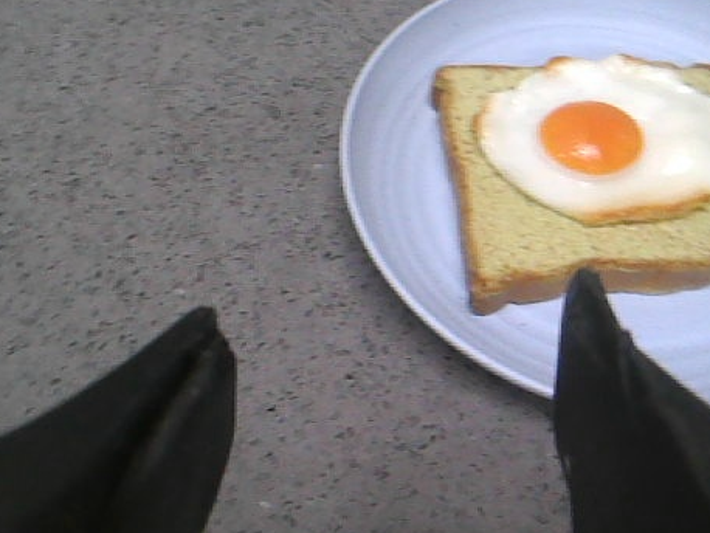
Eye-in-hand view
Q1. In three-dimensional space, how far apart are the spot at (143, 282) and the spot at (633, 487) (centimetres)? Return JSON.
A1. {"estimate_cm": 23.6}

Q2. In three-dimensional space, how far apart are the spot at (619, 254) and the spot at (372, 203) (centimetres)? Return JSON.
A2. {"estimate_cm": 9.4}

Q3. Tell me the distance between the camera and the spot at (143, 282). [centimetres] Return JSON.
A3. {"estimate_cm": 29.8}

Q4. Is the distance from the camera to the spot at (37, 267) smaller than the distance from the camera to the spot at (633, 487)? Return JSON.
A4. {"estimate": false}

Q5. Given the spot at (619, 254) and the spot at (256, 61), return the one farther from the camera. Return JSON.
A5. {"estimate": "spot at (256, 61)"}

